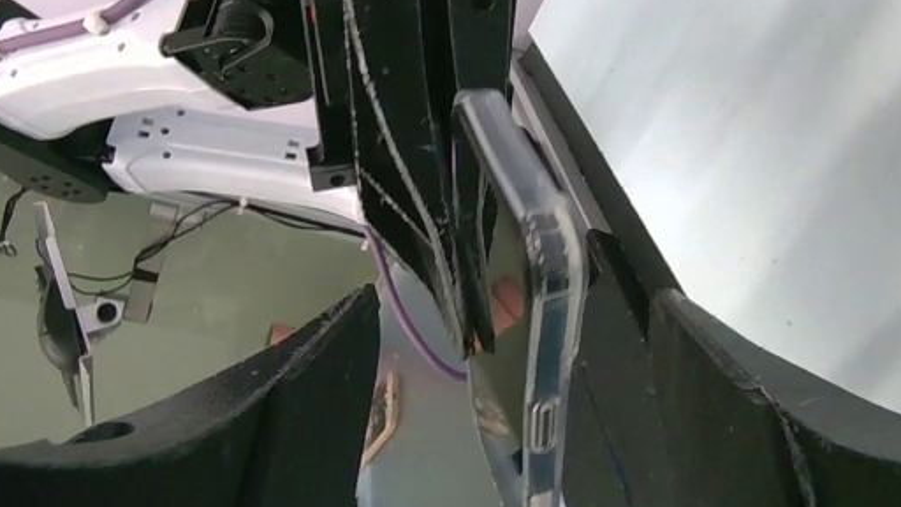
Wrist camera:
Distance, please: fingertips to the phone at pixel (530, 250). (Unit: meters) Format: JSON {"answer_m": 0.015}
